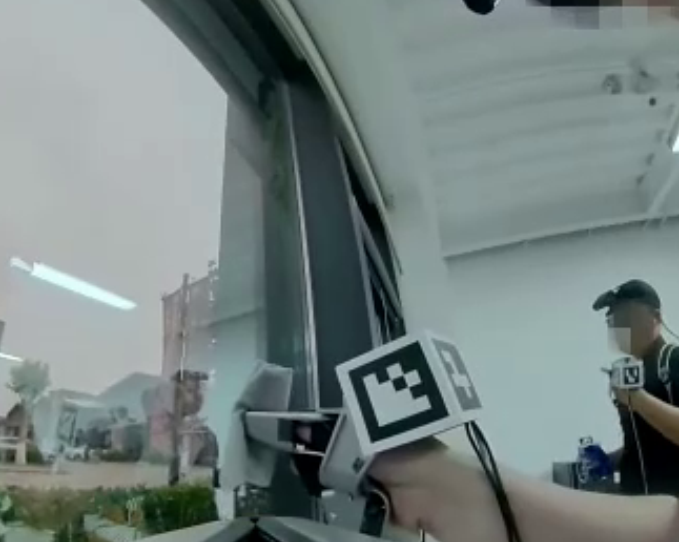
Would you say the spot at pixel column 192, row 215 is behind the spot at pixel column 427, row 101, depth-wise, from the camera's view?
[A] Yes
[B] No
[B]
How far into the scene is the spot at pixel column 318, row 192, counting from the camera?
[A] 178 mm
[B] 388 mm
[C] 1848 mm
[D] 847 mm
[D]
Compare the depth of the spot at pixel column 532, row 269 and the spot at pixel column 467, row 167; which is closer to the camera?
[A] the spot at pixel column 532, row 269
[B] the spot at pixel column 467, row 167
[B]
